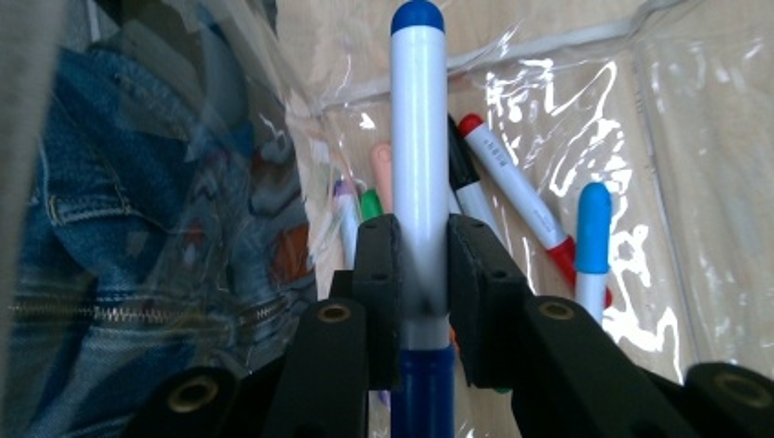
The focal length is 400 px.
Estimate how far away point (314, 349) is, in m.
0.064
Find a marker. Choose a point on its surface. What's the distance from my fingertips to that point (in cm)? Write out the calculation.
Where the fingertips would meet: at (417, 242), depth ≈ 11.2 cm
Marker: at (557, 241), depth ≈ 22.3 cm
Ahead = object depth − fingertip depth = 22.3 − 11.2 = 11.1 cm
Right of the fingertips ≈ 8.8 cm
Down from the fingertips ≈ 0.6 cm
Distance = √(ahead² + right² + down²) = √(11.1² + 8.8² + 0.6²) = 14.2 cm
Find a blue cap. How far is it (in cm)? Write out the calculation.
Position in the image: (596, 205)
Edges: (591, 273), (595, 183)
Span in the image = √((595 − 591)² + (273 − 183)²) = 90 px
Physical span ≈ 4.7 cm
Distance = focal length × physical span / span in the image = 400 × 4.7 / 90 = 20.9 cm
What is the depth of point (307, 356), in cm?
6.2
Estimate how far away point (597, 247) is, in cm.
20.5
